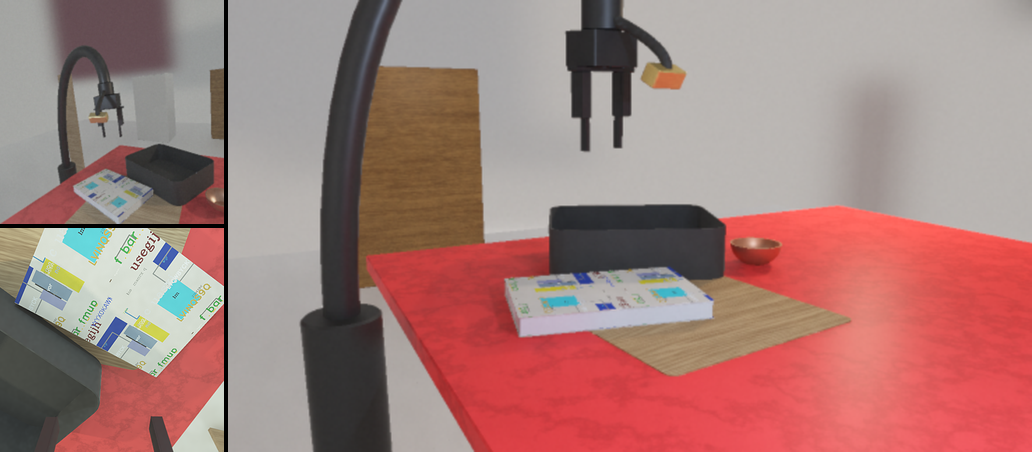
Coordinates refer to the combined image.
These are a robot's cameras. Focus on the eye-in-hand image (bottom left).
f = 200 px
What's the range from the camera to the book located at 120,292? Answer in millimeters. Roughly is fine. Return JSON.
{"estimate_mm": 266}
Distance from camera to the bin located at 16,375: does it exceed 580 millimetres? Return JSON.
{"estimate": false}
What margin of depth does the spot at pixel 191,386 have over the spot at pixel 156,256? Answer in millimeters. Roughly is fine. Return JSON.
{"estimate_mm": 134}
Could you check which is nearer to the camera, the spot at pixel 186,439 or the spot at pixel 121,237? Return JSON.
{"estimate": "spot at pixel 121,237"}
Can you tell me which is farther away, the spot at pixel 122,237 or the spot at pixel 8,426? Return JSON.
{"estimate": "spot at pixel 8,426"}
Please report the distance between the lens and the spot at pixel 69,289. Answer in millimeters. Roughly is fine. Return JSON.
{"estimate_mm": 263}
